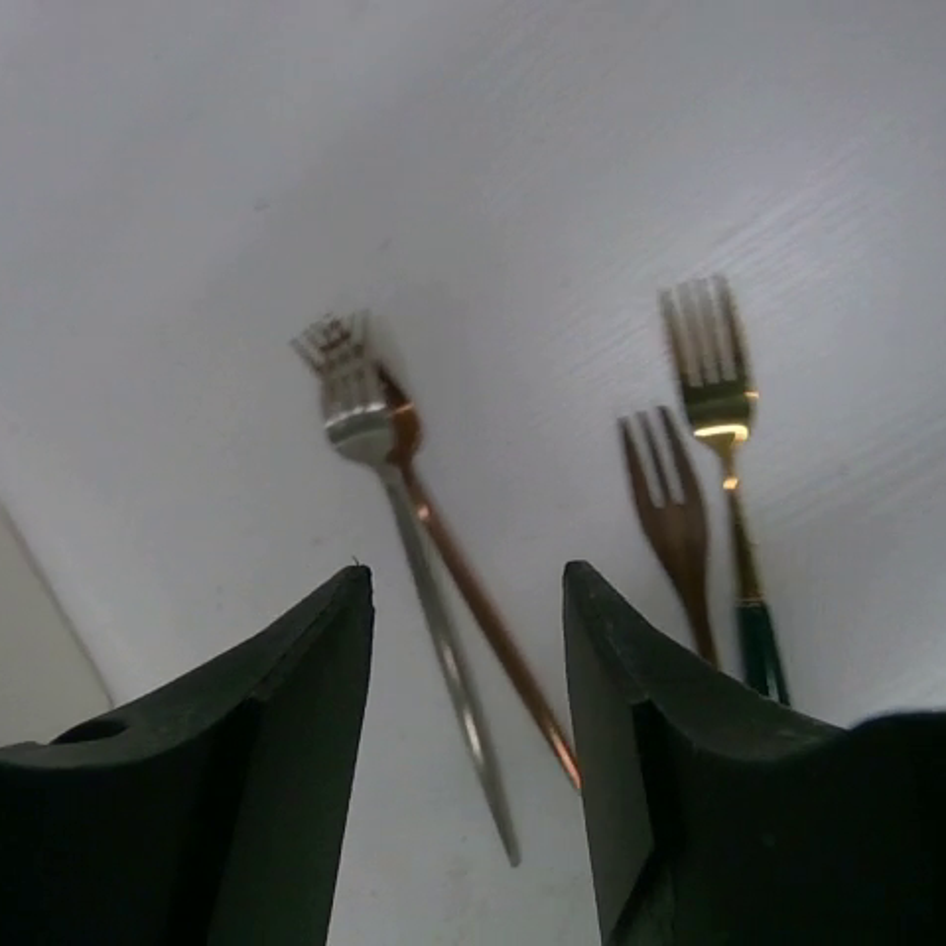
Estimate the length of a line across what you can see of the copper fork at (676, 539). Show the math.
Actual size ≈ 1.9 cm
Edge pixels: (653, 546), (706, 530)
Size in pixels = √((706 − 653)² + (546 − 530)²) = 55 px
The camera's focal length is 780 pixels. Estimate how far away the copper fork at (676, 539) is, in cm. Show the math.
Distance = focal length × actual size ÷ size in pixels = 780 × 1.9 ÷ 55 = 26.9 cm
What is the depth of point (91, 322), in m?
0.351
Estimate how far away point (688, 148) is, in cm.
25.7
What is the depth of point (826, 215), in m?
0.245
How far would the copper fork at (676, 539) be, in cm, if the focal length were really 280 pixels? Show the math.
Distance = focal length × actual size ÷ size in pixels = 280 × 1.9 ÷ 55 = 9.7 cm
